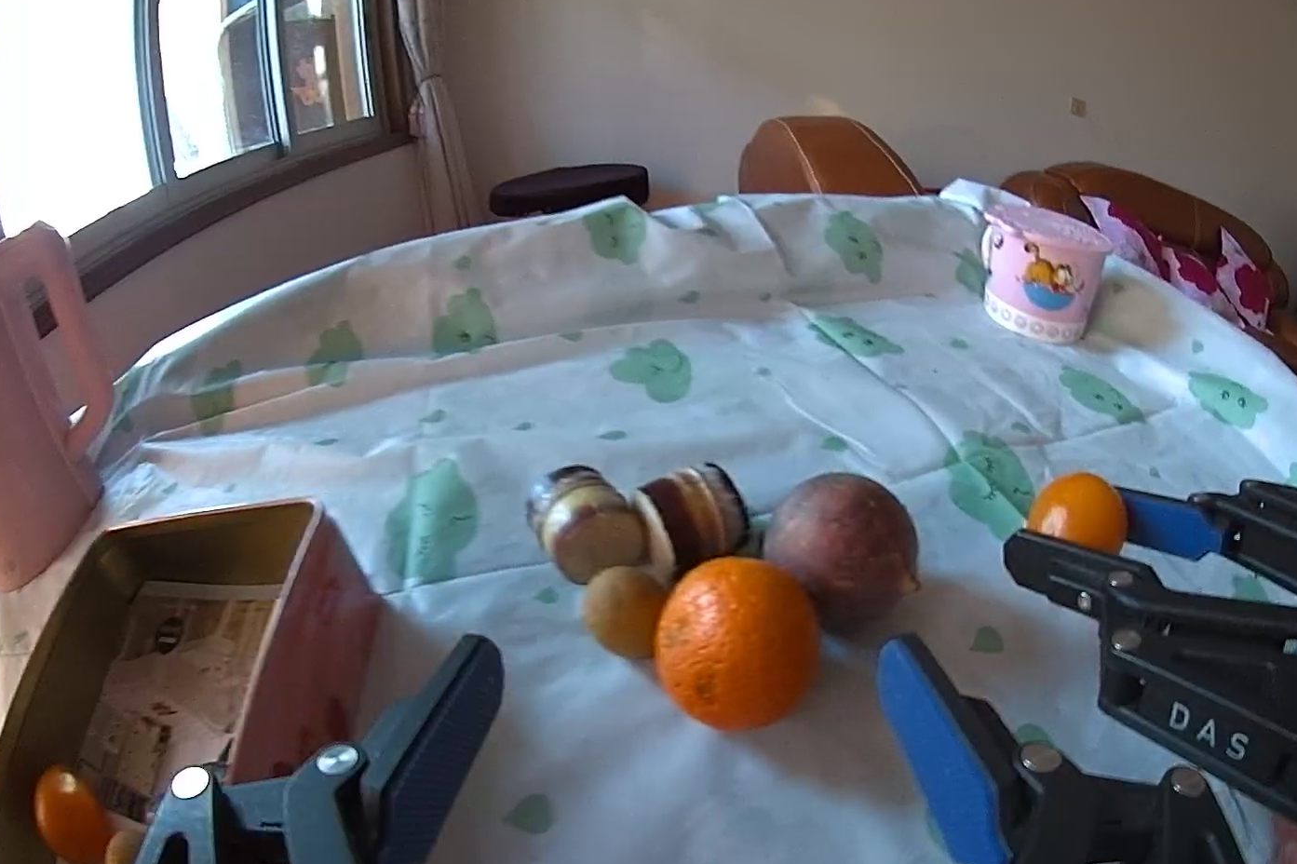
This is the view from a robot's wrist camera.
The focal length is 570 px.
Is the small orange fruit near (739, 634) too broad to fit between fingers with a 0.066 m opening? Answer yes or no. no
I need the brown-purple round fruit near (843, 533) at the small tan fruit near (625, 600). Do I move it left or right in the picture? left
